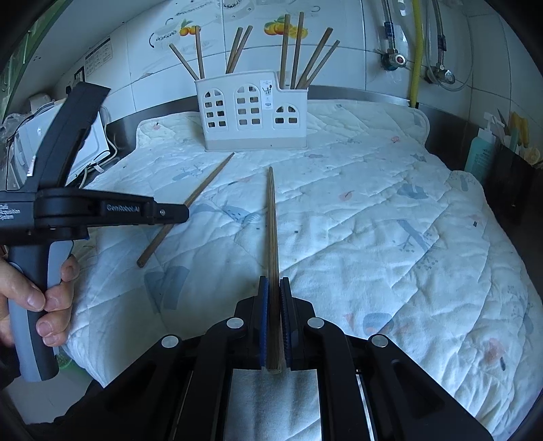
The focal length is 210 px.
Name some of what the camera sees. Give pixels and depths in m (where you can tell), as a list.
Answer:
- quilted white cloth [373, 204]: 0.199 m
- yellow pipe [418, 51]
- steel counter [441, 126]

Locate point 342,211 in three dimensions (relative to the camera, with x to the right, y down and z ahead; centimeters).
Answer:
(6.9, -1.8, 19.1)

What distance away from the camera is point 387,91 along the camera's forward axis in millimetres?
355

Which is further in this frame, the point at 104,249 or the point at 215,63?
the point at 215,63

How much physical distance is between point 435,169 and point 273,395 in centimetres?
39.1

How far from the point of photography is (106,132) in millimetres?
516

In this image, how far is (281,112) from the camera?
30.2 centimetres

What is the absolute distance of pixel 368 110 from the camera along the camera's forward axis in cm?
37.0

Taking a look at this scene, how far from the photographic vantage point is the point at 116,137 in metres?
0.532

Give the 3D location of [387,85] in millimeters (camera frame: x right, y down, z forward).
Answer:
(274, -341, 345)

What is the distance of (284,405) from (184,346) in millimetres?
57

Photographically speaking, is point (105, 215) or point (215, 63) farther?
point (215, 63)

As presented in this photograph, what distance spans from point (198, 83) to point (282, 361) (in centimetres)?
39.6

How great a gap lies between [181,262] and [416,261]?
18.7cm

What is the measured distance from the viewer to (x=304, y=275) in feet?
0.454

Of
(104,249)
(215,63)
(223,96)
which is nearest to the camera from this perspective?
(104,249)

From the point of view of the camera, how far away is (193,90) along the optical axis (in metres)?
0.435

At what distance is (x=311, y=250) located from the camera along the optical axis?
0.156 m
